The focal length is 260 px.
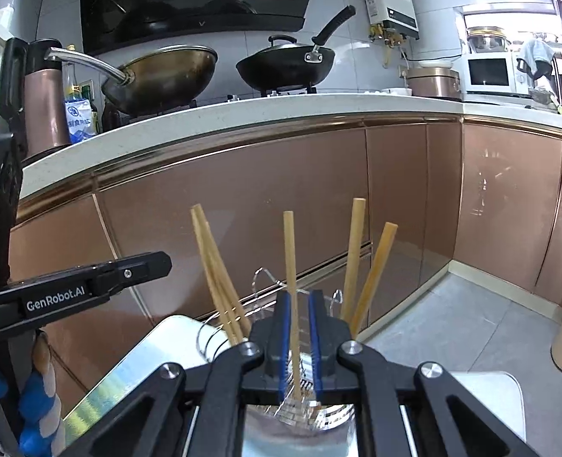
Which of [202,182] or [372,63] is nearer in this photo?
[202,182]

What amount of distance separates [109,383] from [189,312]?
8.55 inches

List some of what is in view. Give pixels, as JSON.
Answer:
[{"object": "single chopstick", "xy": [290, 282]}, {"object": "shiny wire holder", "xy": [303, 403]}]

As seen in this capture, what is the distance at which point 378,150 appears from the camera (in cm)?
58.7

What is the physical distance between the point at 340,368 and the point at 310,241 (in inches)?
19.42

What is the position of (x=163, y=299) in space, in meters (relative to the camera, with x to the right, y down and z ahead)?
(-0.219, 0.130, 0.437)

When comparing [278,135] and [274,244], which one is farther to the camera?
[274,244]

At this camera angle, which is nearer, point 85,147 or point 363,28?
point 85,147

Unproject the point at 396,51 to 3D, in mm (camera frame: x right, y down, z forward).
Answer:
(675, -1075, 1195)

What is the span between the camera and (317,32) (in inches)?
38.04

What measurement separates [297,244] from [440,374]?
19.30 inches

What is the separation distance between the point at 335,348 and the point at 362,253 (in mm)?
614

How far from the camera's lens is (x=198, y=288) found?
0.466 m

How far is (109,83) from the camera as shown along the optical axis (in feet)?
1.429

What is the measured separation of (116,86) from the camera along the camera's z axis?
0.443 metres

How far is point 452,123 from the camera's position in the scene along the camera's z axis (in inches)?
29.22

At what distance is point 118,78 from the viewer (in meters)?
0.407

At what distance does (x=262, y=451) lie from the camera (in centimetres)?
20.9
